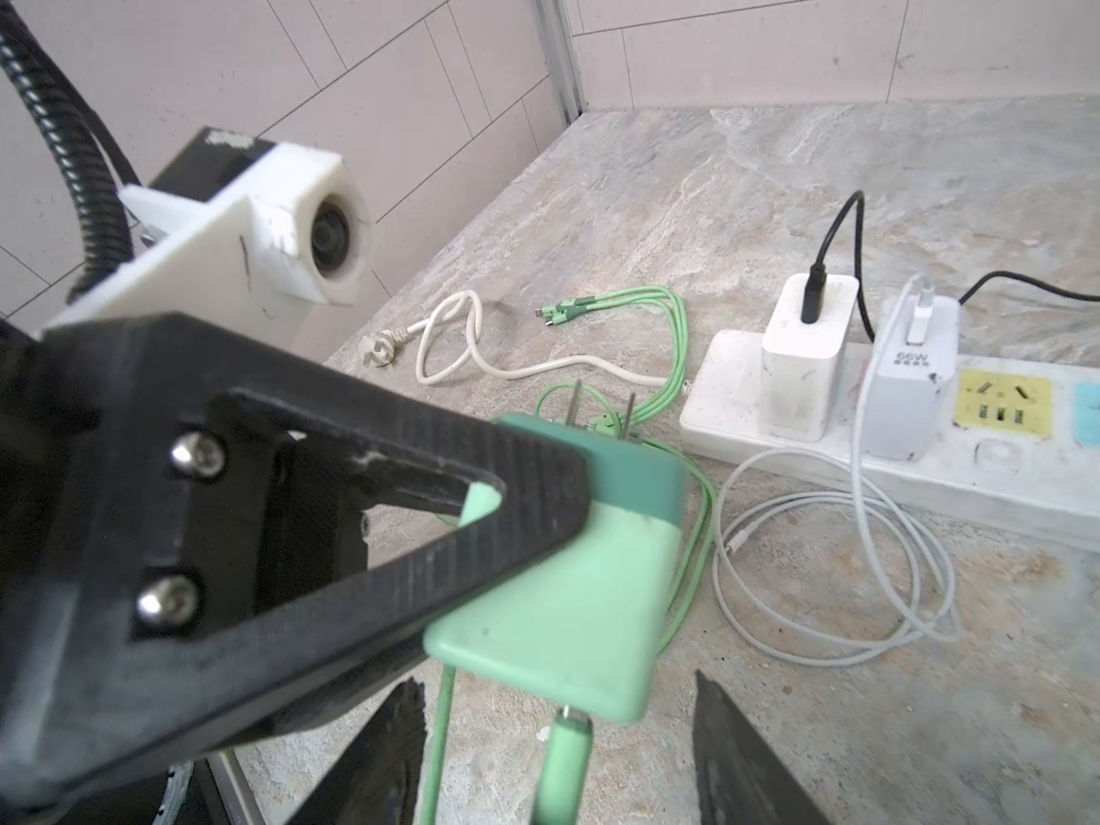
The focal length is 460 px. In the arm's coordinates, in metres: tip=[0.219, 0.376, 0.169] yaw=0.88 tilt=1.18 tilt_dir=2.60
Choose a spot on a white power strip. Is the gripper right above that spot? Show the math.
White power strip: at (1030, 500)
Going straight down, the gripper lands at: (548, 710)
Gap right in the image ≈ 0.174 m
Gap up in the image ≈ 0.087 m
Image right, in the arm's axes = (cos(yaw), sin(yaw)) = (cos(0.88), sin(0.88)) = (0.637, 0.771)
Image up, in the arm's axes = (-sin(yaw), cos(yaw)) = (-0.771, 0.637)
Move = gap right × image right + gap up × image up = 0.174 × (0.637, 0.771) + 0.087 × (-0.771, 0.637) = (0.044, 0.190) m
Goal = tip + move = (0.219, 0.376) + (0.044, 0.190) = (0.263, 0.566) m
Length of the move = √(0.044² + 0.190²) = 0.195 m
Lined up (within 0.02 m)? 0.195 ≥ 0.02, so no
